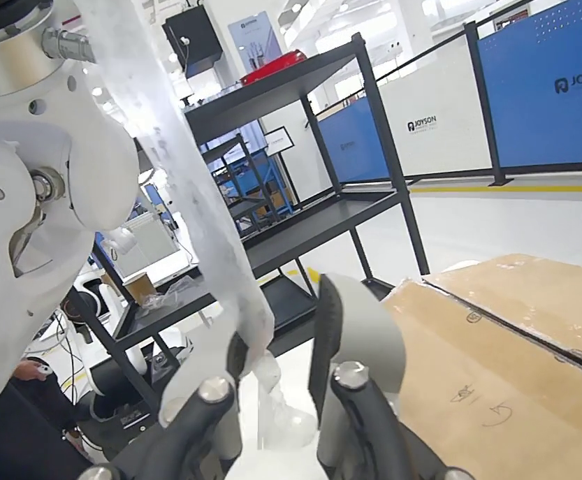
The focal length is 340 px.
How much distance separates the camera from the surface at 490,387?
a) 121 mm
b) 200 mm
b) 200 mm
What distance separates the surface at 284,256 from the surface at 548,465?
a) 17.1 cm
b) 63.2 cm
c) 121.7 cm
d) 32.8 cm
b) 63.2 cm
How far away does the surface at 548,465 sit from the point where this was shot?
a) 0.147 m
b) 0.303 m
a) 0.147 m
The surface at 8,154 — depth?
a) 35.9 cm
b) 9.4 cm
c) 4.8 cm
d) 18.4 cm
d) 18.4 cm
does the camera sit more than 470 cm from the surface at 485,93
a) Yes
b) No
b) No
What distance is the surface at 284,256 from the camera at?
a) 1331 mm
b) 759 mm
b) 759 mm
